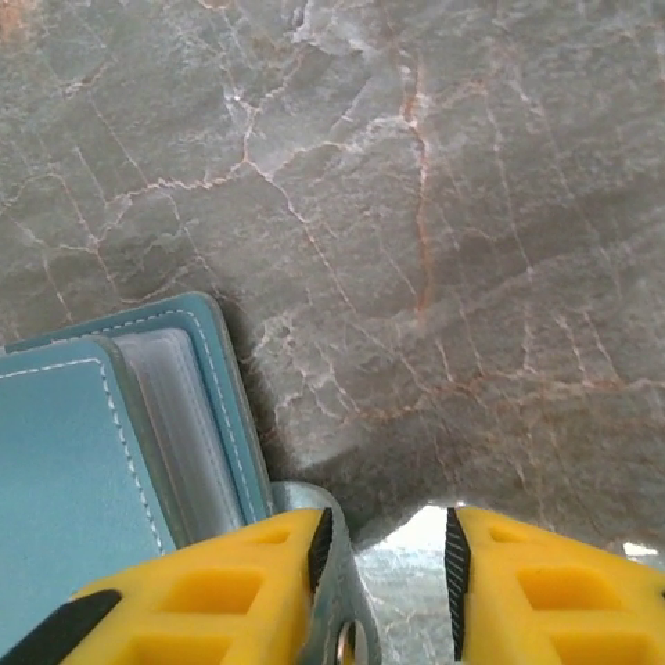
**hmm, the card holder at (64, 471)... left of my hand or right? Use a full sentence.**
Relative to my fingers, the card holder at (64, 471) is on my left.

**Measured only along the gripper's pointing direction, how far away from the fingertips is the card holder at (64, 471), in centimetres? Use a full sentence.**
The remaining forward travel before the fingers are even with the card holder at (64, 471) is 0.6 centimetres.

